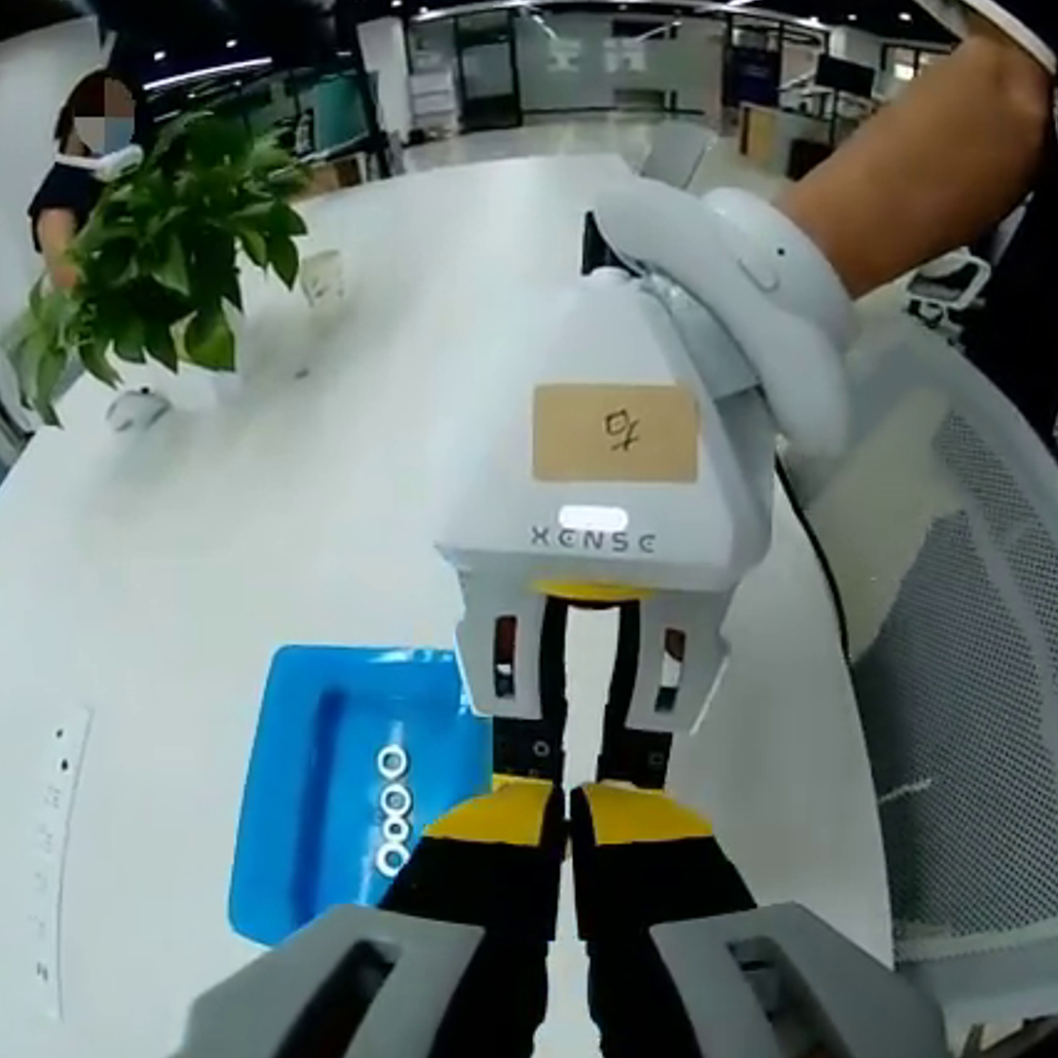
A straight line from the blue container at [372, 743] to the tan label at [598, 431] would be 27 centimetres long.
